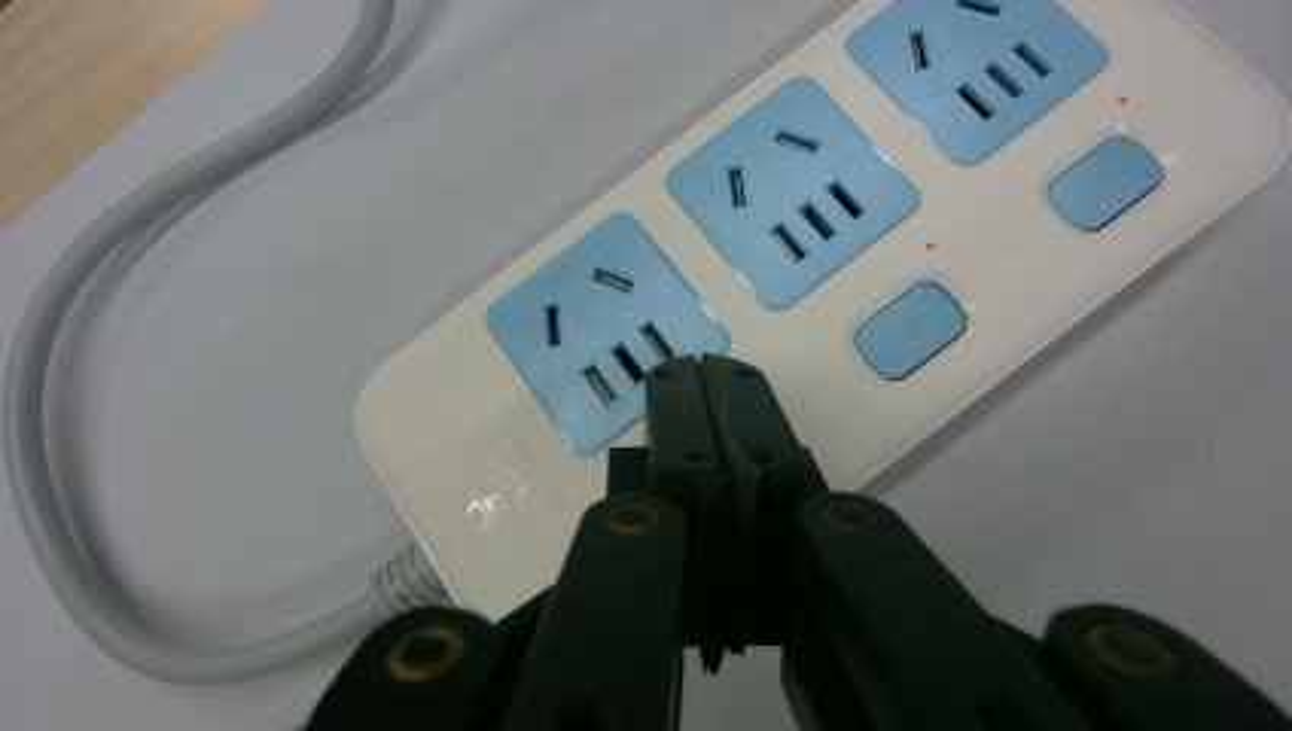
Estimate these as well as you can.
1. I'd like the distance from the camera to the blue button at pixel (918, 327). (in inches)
Its depth is about 4.5 inches.
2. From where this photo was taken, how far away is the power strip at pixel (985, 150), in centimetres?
Around 11.7 centimetres.
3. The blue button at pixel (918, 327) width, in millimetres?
It measures about 11 millimetres.
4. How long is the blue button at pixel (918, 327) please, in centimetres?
1.8 centimetres end to end.
